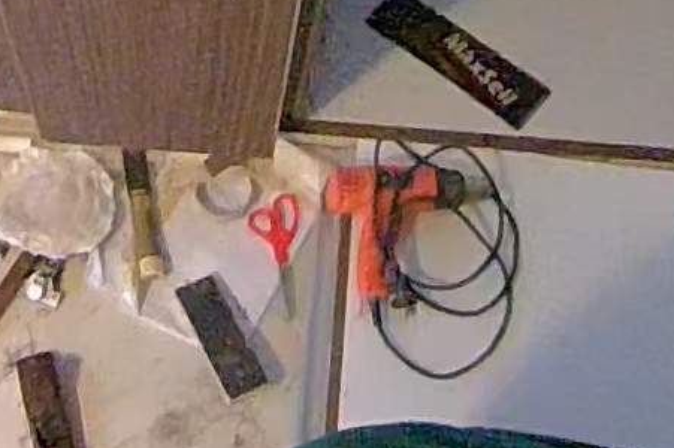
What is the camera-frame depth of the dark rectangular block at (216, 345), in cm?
114.4
